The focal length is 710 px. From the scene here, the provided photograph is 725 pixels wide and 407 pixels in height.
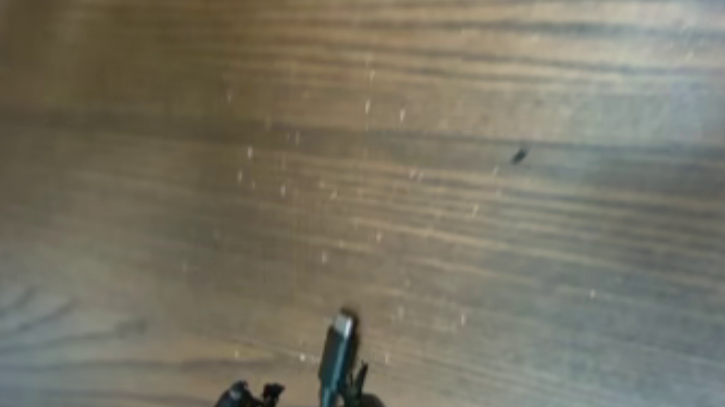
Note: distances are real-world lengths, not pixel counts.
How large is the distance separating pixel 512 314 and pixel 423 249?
0.035m

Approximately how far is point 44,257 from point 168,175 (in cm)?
9.9

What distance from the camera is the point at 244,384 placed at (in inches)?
11.34

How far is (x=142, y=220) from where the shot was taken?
300mm

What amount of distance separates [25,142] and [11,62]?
39 mm

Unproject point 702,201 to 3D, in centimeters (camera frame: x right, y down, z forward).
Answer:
(9.1, -0.1, 19.5)

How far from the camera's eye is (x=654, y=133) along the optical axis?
0.197 meters

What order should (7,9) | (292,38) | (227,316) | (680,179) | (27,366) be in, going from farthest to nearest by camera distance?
(27,366)
(7,9)
(227,316)
(292,38)
(680,179)

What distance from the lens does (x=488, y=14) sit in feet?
0.696

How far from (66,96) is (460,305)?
0.653ft

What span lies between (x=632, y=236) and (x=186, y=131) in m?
0.168

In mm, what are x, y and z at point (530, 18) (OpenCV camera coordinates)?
(48, -54, 207)

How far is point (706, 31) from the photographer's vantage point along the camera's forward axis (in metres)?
0.186

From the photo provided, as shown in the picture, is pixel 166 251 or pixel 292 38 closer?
pixel 292 38

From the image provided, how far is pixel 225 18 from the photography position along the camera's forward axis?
259mm

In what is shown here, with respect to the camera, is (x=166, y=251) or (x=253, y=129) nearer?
(x=253, y=129)

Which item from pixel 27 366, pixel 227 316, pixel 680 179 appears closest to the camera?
pixel 680 179

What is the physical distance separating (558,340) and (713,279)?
47mm

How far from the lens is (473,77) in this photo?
0.218 metres

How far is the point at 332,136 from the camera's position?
0.246 meters

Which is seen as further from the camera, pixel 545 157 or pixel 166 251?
pixel 166 251

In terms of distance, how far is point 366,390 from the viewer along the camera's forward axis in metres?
0.260

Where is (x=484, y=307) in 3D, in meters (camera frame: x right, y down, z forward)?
(0.039, 0.033, 0.231)
